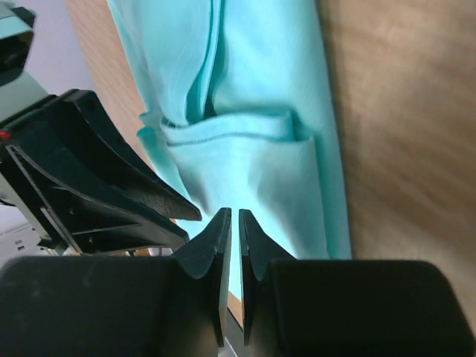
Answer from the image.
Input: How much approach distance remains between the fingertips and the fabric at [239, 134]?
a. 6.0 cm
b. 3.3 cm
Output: b
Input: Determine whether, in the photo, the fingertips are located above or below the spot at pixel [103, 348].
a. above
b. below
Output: a
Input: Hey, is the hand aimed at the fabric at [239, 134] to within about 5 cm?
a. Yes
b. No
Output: a
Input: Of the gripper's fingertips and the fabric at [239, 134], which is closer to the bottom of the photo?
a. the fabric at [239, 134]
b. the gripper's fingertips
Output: b
